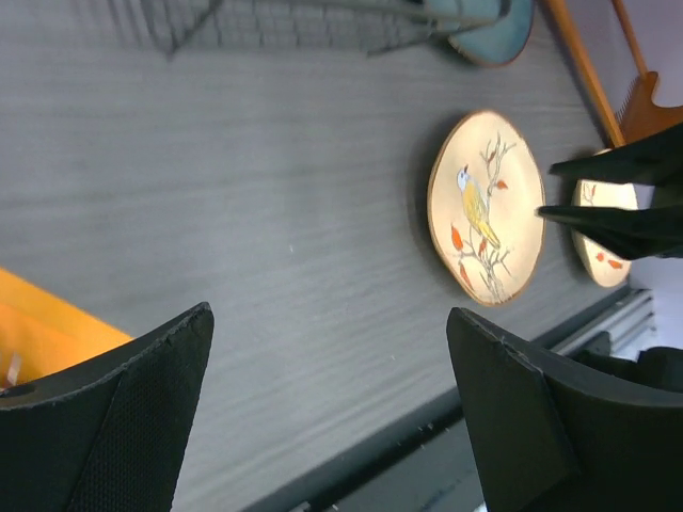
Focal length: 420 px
left or right to line up w/ the tan bird plate at (485, 196)? -> right
Going 11 centimetres along the direction the fingers point: short of the tan bird plate at (485, 196) still? -> Yes.
